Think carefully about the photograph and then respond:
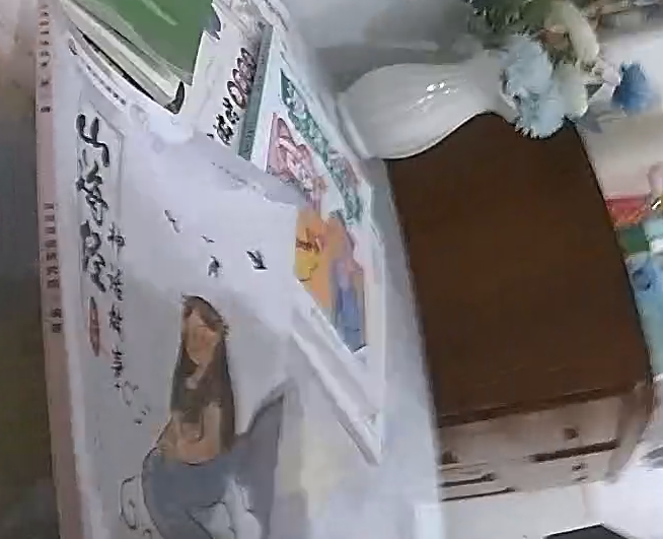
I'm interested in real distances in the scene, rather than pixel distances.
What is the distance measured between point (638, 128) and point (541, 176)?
17.2 cm

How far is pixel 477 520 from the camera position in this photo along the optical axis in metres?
1.700

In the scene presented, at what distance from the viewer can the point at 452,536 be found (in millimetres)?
1713

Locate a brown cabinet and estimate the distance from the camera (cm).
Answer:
(504,284), 62.4 cm

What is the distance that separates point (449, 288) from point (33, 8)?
50.3 cm

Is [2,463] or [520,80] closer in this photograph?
[2,463]

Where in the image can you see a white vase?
(413, 99)

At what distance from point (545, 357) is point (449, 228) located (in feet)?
0.547

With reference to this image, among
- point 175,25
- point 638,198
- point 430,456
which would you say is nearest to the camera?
point 175,25

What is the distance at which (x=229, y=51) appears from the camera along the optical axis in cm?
35.8

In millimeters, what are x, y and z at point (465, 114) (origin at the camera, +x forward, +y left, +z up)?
(586, -135, 152)

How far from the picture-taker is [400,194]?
70.0cm

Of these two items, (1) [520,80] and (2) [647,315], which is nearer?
(1) [520,80]

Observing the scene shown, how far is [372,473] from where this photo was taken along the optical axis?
15.90 inches

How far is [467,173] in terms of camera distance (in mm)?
675

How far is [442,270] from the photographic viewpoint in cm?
65.4

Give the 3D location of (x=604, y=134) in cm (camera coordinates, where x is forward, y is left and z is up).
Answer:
(68.3, -33.0, 17.3)

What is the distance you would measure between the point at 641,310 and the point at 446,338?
0.226 metres

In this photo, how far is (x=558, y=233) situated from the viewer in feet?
2.020
